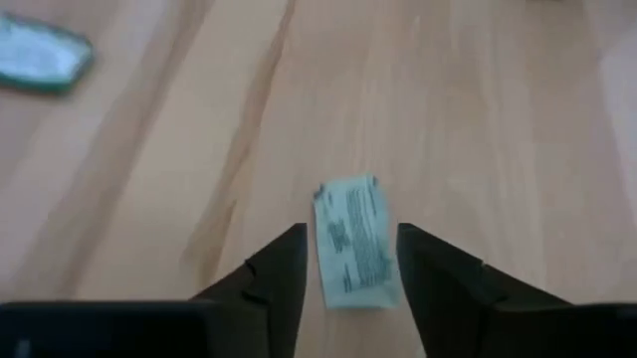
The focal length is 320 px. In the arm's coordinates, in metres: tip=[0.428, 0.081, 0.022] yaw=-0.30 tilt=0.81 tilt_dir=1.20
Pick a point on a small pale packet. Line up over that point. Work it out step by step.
Small pale packet: pixel (357, 244)
Spot straight below the gripper: (339, 255)
Gap right in the image ≈ 0.008 m
Gap up in the image ≈ 0.006 m
Image right, in the arm's axes = (cos(yaw), sin(yaw)) = (cos(-0.30), sin(-0.30)) = (0.955, -0.296)
Image up, in the arm's axes = (-sin(yaw), cos(yaw)) = (0.296, 0.955)
Move = gap right * image right + gap up * image up = 0.008 * (0.955, -0.296) + 0.006 * (0.296, 0.955) = (0.009, 0.003) m
Target = tip + move = (0.428, 0.081) + (0.009, 0.003) = (0.437, 0.084) m
Length of the move = sqrt(0.009^2 + 0.003^2) = 0.009 m
Lined up to begin with (within 0.02 m)? 0.009 < 0.02, so yes
